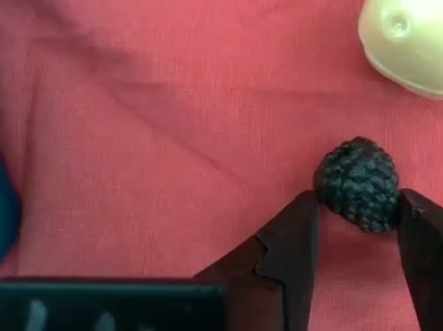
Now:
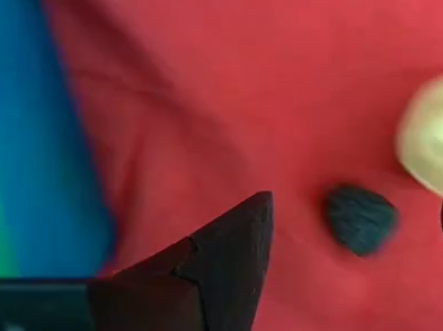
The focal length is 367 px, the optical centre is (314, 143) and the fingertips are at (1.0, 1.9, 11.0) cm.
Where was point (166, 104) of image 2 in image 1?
[74, 48]
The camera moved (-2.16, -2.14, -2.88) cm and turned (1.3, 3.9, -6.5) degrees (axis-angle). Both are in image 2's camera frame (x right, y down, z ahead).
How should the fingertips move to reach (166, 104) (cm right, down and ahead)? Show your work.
In image 1: (74, 48)
Lens distortion: small
With the camera's turn undone = (74, 48) rotated by (-1.3, -3.9, 6.5) degrees = (51, 24)
Parallax in x = 51 - 166 = -115 px
Pixels from centre = 51 - 314 = -263 px
Depth = (focal length · move right - pixels from centre · move ahead) / parallax = (367 · (-2.16) - (-263) · (-2.88)) / (-115) = (-792.72 - 757.44) / (-115) = -1550.16 / (-115) = 13.5 cm
Right of the camera = (x - centre x) · depth / focal length = (166 - 314) · 13.5 / 367 = -5.4 cm
Down from the camera = (y - centre y) · depth / focal length = (104 - 143) · 13.5 / 367 = -1.4 cm
Offset = (right, down, depth) - fingertips = (-5.4, -1.4, 13.5) - (1.0, 1.9, 11.0) = (-6.4, -3.3, 2.5) cm
If I closed now, would that point be between the fingertips? no
